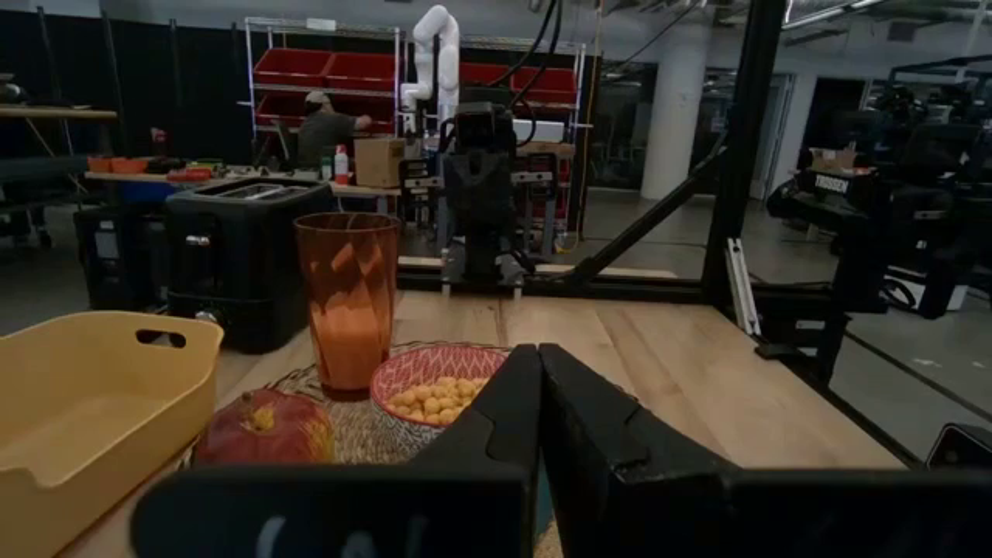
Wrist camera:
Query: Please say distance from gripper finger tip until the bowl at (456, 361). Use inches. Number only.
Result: 12.3
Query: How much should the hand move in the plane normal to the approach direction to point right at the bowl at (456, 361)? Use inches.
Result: 1.8 to the left / 5.8 down
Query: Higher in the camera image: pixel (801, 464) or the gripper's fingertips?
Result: the gripper's fingertips
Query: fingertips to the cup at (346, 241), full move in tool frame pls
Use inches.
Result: 5.3 to the left / 2.0 down / 11.6 forward
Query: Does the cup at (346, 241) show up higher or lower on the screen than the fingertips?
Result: higher
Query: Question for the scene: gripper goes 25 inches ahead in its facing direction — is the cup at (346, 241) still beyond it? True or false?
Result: false
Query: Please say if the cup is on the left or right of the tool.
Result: left
